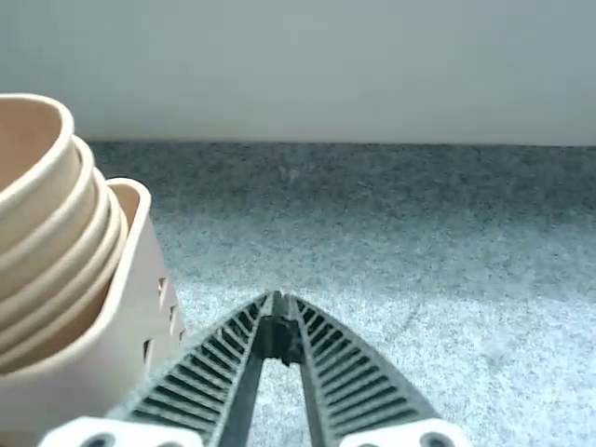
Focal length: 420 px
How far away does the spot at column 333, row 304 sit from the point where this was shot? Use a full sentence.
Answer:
Relative to the camera, the spot at column 333, row 304 sits at a depth of 29.1 cm.
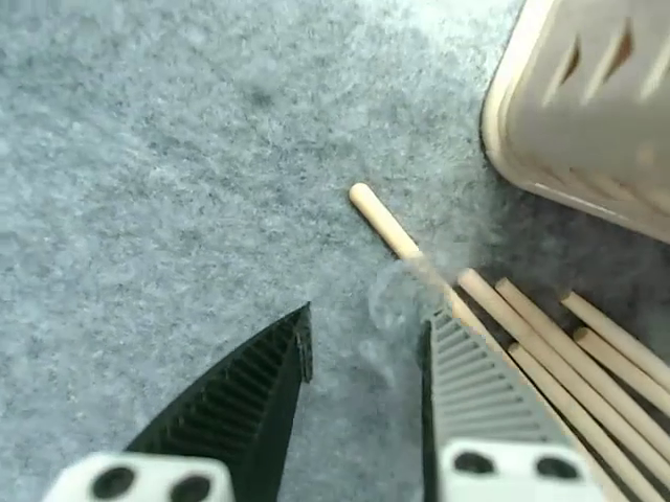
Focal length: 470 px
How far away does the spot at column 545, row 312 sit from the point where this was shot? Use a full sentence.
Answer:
Relative to the camera, the spot at column 545, row 312 sits at a depth of 14.1 cm.
